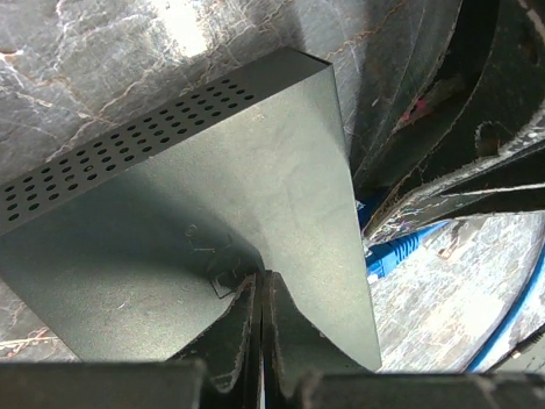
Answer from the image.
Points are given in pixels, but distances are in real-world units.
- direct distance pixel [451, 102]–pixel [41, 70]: 112 mm
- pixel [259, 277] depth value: 140 mm
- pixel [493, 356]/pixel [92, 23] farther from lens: pixel [493, 356]
